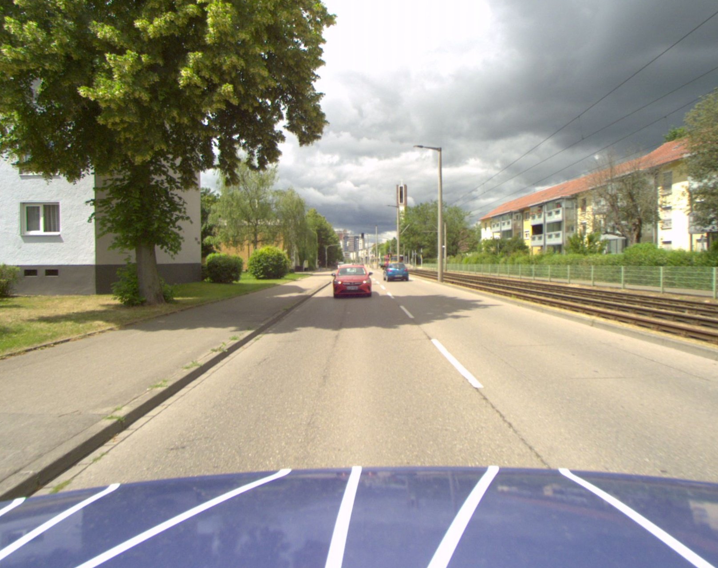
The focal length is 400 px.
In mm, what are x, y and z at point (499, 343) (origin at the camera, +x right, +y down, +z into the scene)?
(2795, 1175, 8130)

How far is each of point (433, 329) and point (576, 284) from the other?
17790mm

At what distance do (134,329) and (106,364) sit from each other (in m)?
3.18

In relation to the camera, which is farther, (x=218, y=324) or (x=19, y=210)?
(x=19, y=210)

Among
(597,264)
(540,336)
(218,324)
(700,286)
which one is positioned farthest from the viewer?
(597,264)

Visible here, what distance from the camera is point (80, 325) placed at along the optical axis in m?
9.39

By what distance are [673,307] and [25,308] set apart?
21.5m

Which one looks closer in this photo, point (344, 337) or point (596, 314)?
point (344, 337)

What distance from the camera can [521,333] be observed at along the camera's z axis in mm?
9135

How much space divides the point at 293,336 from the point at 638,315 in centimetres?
1013

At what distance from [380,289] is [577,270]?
14.6 metres

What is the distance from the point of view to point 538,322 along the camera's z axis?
10.5 m

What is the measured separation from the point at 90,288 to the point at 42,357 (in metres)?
9.24

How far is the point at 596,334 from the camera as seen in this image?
8.60m

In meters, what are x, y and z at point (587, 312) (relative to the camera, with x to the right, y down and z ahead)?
(7.52, 0.91, 13.40)

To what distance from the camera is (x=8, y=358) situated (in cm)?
641

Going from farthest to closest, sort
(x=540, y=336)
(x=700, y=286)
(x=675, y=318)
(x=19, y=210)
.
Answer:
1. (x=700, y=286)
2. (x=19, y=210)
3. (x=675, y=318)
4. (x=540, y=336)

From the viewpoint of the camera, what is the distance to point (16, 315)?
10656 mm

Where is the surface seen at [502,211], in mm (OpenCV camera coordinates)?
(23205, -11734, 64603)

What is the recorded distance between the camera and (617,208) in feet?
83.3

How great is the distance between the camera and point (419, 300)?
1701cm

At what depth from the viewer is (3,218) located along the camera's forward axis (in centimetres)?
1460

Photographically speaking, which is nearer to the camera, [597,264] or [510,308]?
[510,308]
